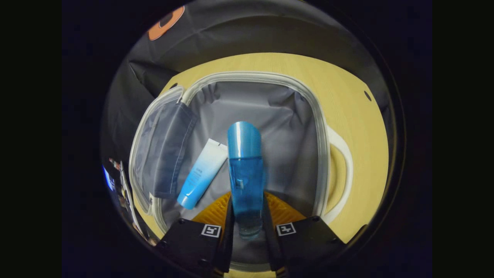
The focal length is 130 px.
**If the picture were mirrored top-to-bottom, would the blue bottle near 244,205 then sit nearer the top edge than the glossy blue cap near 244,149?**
Yes

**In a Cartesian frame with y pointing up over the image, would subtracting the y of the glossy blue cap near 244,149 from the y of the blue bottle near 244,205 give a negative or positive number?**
Negative

